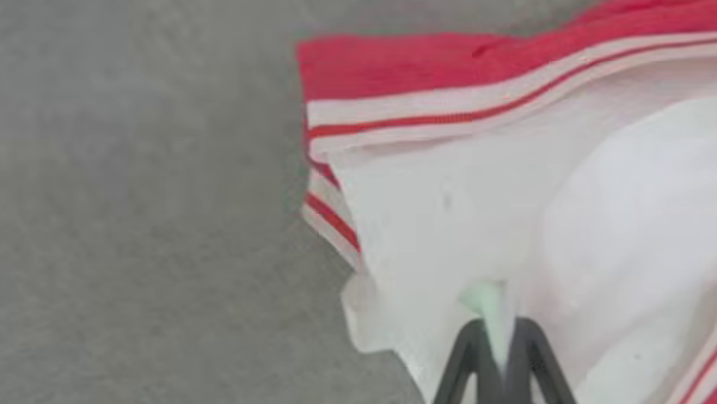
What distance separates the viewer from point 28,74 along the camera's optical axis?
0.254m

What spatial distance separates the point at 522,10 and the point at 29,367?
0.230 meters

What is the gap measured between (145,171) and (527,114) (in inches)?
5.66

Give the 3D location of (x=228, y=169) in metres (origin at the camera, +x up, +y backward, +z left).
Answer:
(0.012, -0.232, 0.046)

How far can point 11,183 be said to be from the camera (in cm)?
25.4

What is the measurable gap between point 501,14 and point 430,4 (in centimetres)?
2.6

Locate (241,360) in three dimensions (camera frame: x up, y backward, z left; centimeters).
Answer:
(-5.9, -23.0, 4.3)

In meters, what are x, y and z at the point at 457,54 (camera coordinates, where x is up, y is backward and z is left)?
(0.047, -0.186, -0.031)

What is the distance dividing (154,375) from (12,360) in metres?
0.057

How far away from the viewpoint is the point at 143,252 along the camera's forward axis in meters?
0.240

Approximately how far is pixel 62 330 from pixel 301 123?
4.75 inches

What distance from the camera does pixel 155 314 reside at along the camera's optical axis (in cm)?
23.8

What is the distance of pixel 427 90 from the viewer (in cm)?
18.2

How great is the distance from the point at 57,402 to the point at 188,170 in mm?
104

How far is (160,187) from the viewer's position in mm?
238

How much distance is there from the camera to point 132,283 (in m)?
0.241

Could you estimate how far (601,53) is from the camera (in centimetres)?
17.3

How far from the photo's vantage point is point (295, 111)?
22.6 cm
